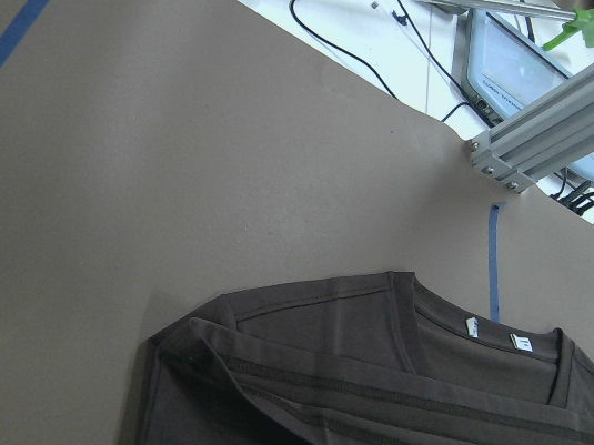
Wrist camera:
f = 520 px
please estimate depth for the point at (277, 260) That's 13.2 inches.
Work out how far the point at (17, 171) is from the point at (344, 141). roughly 9.4 inches
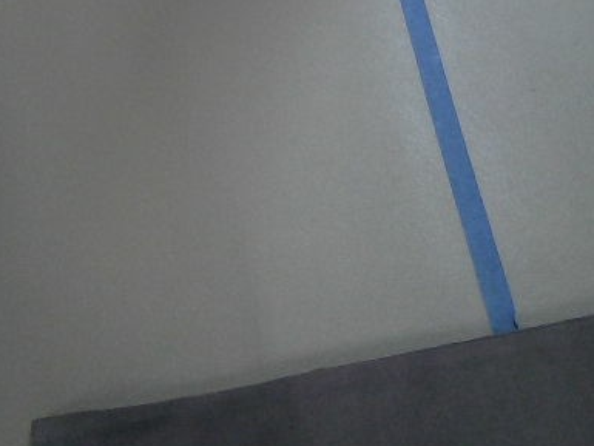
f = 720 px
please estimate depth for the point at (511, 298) That's 10.2 inches.
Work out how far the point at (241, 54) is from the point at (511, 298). roughly 5.6 inches
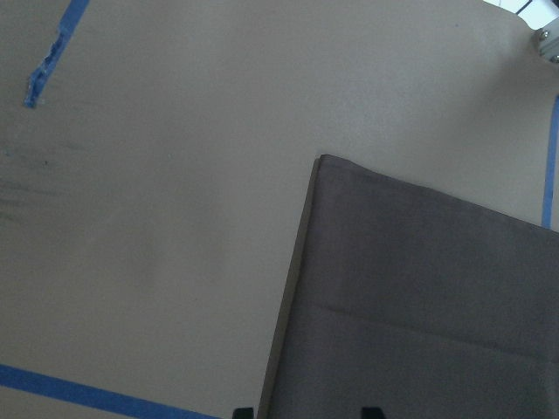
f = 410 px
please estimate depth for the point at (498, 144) That's 13.8 inches.
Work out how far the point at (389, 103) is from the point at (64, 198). roughly 9.6 inches
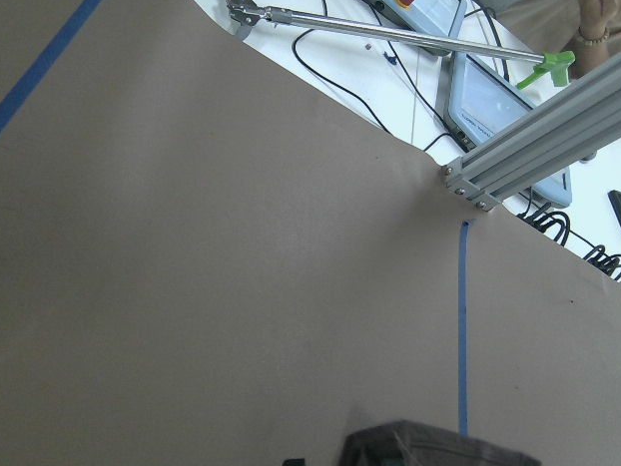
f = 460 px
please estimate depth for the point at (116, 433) That's 9.9 inches.
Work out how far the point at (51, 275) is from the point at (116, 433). roughly 3.8 inches
